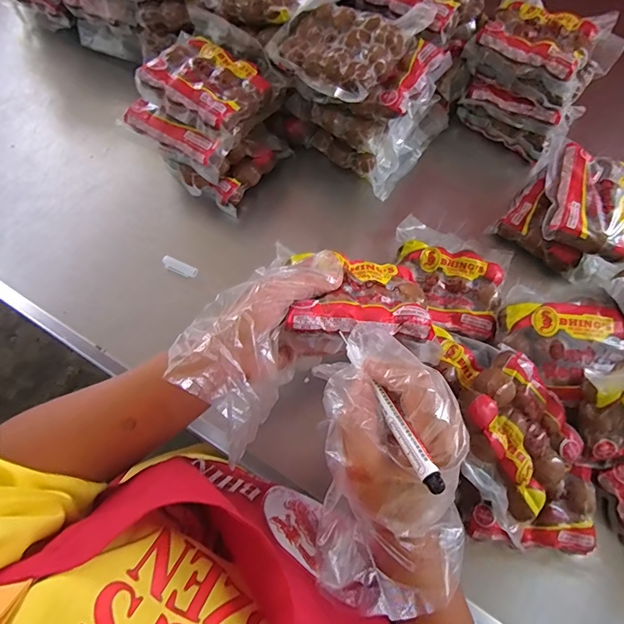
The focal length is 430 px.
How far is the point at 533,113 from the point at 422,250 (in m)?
0.24

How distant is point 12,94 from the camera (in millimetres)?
653

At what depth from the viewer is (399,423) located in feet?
0.85

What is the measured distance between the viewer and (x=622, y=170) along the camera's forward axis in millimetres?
482

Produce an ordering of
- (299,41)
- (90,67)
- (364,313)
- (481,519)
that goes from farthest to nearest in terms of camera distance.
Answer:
(90,67), (299,41), (481,519), (364,313)

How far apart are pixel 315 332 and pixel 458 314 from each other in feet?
0.71

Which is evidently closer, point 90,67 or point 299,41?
point 299,41

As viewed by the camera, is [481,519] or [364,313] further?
[481,519]

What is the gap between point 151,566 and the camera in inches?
8.82

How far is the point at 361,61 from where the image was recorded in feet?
1.41

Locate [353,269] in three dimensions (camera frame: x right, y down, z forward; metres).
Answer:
(0.038, -0.039, 0.381)

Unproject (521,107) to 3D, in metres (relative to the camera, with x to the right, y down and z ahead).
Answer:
(0.268, -0.262, 0.524)

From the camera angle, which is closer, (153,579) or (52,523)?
(153,579)

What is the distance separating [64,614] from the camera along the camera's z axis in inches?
7.65

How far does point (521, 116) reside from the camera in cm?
53.3

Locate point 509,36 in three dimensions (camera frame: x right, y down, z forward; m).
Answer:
(0.231, -0.321, 0.474)

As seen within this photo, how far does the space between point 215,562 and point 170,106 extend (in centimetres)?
44.0

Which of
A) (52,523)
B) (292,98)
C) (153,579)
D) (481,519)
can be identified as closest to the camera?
(153,579)

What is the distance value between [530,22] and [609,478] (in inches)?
20.13

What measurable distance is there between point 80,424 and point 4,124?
21.40 inches

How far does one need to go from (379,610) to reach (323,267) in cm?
23.2

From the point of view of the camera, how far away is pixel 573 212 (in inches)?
18.11

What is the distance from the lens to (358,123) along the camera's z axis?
484 mm
